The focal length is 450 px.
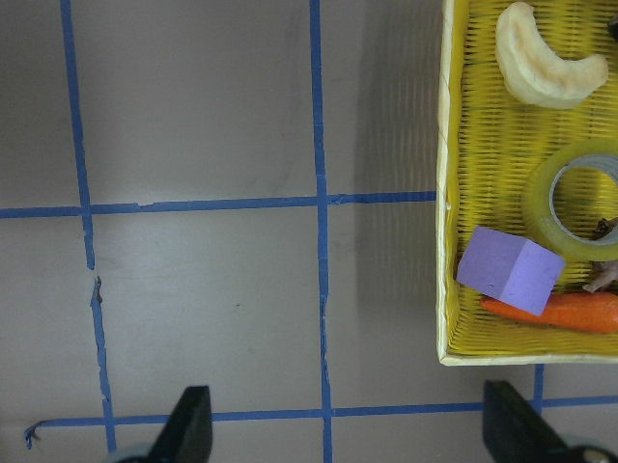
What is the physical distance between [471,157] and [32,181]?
0.453 meters

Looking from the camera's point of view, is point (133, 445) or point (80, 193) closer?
point (80, 193)

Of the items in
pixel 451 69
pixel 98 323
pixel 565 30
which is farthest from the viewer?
pixel 98 323

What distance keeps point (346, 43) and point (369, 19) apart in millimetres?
32

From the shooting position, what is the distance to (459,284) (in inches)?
18.28

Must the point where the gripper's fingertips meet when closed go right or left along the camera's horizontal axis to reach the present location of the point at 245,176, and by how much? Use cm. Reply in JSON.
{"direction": "left", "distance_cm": 7.9}

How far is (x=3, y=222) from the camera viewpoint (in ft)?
1.544

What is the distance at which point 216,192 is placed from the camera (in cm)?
46.6

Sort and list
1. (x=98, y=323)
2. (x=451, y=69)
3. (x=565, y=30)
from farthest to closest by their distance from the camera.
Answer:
(x=98, y=323), (x=565, y=30), (x=451, y=69)

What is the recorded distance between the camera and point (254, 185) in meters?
0.465

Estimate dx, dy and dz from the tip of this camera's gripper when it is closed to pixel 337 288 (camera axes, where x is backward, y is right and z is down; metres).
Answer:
(-0.324, 0.017, 0.003)

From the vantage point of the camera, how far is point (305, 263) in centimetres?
47.9

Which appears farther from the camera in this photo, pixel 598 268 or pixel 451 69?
pixel 598 268

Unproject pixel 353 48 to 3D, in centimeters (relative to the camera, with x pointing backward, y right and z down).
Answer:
(-44.3, 4.3, -18.3)

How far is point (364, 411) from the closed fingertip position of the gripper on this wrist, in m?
0.379

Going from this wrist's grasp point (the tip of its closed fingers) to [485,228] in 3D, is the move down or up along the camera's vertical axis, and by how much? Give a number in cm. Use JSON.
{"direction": "up", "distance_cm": 6.3}

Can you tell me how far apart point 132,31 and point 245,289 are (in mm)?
284

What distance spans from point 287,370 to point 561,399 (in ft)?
1.030

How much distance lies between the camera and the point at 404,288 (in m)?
0.485

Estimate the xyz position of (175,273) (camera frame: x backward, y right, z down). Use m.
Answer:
(-0.481, -0.145, 0.043)

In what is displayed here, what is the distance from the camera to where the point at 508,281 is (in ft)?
1.276

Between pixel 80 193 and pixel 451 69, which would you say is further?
pixel 80 193

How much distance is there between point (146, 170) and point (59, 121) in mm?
99

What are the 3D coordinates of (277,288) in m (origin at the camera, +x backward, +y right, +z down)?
(-0.484, -0.035, 0.060)

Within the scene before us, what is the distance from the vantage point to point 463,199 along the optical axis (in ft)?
1.507

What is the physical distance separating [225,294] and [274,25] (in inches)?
11.02

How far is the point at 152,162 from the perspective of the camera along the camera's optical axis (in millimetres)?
461
